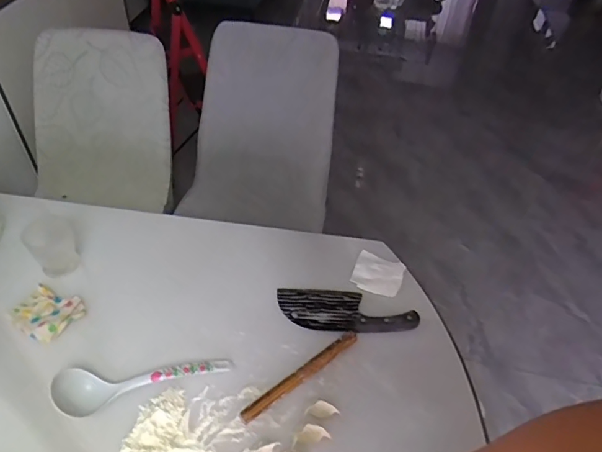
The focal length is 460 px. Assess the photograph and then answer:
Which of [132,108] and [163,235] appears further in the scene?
[132,108]

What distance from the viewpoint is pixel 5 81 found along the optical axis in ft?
5.998

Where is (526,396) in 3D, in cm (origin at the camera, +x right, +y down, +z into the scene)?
(76.8, 58.1, 162.2)

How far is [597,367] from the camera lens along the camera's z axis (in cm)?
173.1

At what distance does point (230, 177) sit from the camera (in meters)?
1.518

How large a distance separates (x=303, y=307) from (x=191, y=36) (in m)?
1.446

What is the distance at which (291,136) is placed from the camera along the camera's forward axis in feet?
4.872

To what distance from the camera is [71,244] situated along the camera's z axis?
34.17 inches

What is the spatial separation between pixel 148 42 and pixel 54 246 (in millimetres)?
727

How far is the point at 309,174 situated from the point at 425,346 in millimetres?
818

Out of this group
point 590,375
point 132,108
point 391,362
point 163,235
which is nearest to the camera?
point 391,362

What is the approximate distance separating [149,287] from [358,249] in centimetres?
42.2

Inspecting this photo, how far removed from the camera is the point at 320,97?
1.447 m

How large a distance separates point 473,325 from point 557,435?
1.519 m

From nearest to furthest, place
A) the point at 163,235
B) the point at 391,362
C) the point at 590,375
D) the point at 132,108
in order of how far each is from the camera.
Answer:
the point at 391,362 → the point at 163,235 → the point at 132,108 → the point at 590,375

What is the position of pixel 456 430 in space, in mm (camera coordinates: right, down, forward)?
(243, 321, 739)

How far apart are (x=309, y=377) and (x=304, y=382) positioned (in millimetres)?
11

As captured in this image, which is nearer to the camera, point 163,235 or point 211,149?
point 163,235

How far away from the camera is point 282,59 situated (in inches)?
56.03

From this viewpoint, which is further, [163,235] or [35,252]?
[163,235]

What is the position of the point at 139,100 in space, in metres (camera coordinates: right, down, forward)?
(-0.493, -0.381, 1.379)

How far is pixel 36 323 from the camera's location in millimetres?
779

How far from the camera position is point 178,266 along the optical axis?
35.73 inches
